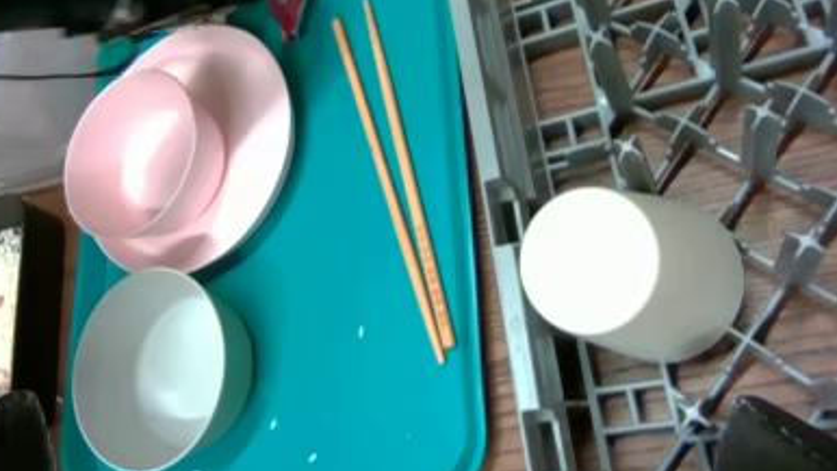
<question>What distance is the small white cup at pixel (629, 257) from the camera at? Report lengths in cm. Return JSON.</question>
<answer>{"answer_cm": 25.6}</answer>
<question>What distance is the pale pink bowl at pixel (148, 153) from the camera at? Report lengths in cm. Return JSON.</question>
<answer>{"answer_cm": 50.3}</answer>
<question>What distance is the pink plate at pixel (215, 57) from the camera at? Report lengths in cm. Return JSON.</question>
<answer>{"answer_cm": 50.4}</answer>
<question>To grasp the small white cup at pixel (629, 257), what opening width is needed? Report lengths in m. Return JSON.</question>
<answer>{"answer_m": 0.060}</answer>
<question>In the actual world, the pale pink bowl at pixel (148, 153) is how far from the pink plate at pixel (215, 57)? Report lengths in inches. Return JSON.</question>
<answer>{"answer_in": 3.3}</answer>
